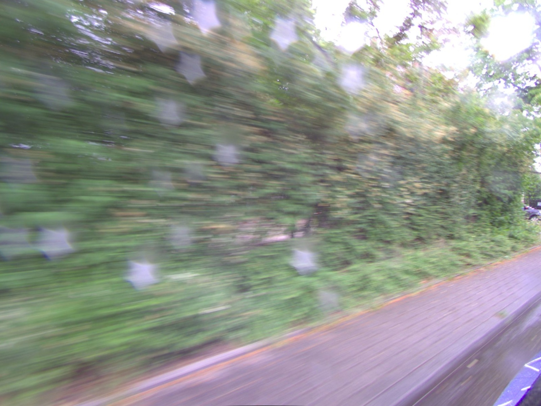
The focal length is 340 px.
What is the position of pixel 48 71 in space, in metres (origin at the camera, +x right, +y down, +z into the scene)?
(-1.57, -0.90, 2.35)

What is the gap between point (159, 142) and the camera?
2.96m

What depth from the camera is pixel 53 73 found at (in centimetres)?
247

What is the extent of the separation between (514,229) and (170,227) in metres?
10.1

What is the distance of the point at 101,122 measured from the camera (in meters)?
2.61

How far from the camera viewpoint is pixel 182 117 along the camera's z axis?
9.98 feet

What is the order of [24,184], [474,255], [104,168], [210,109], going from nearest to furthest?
[24,184]
[104,168]
[210,109]
[474,255]

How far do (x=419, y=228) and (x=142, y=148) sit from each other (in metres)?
5.70

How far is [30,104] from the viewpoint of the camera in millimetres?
2314

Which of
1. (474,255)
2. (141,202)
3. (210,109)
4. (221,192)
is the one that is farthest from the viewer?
(474,255)

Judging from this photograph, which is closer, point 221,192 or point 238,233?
point 221,192

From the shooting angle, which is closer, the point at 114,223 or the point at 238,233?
the point at 114,223

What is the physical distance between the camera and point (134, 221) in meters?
2.86

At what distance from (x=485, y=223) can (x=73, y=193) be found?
407 inches

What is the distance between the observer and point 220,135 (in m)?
3.35

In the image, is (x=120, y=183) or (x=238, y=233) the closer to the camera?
(x=120, y=183)

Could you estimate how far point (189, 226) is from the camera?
3282 millimetres

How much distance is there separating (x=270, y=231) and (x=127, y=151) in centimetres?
204

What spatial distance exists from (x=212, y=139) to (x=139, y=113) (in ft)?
2.39

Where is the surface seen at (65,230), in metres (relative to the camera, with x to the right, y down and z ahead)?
(-1.55, 0.20, 2.52)

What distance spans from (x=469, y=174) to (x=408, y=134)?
10.1 feet

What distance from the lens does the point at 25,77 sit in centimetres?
215

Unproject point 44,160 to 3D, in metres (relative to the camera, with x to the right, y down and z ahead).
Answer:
(-1.62, -0.29, 2.39)
